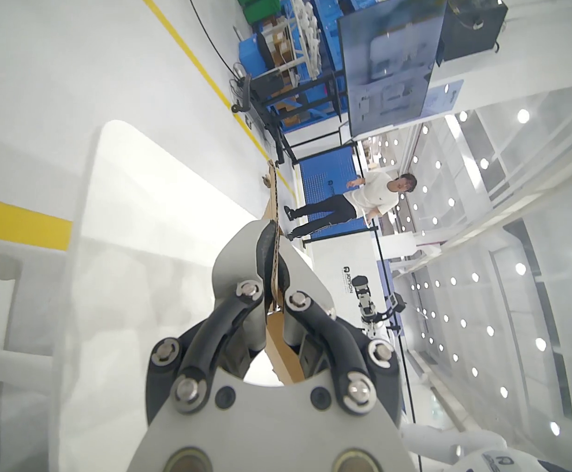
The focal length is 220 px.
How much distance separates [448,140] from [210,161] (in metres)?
4.682

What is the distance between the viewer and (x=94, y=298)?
17.4cm

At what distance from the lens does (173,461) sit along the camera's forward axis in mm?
42

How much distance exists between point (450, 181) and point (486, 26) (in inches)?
108.16

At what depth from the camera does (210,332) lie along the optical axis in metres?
0.072

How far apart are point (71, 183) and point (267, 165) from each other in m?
2.206

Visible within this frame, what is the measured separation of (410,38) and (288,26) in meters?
1.742

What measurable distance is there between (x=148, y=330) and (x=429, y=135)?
19.490ft

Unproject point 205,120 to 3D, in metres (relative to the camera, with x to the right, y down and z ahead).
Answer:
(-0.578, -0.830, 1.569)

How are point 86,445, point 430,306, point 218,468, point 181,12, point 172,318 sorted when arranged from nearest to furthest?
1. point 218,468
2. point 86,445
3. point 172,318
4. point 181,12
5. point 430,306

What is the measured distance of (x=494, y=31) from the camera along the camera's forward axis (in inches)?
88.16

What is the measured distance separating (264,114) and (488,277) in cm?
485.9

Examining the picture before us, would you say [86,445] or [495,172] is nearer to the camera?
[86,445]

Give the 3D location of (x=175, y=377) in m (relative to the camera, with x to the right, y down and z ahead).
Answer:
(-0.034, 0.043, 0.064)

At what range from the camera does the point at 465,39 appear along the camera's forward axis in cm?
234.2

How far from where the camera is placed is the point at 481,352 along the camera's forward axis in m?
4.407

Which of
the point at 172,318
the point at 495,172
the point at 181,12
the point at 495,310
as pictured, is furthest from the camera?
the point at 495,310

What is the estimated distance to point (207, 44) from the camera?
1.814m

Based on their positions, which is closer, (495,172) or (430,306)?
(495,172)

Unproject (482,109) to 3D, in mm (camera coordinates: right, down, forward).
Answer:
(3130, -2017, 3462)

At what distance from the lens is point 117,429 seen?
0.165m

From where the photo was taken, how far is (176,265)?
0.867 feet

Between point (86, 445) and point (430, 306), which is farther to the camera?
point (430, 306)
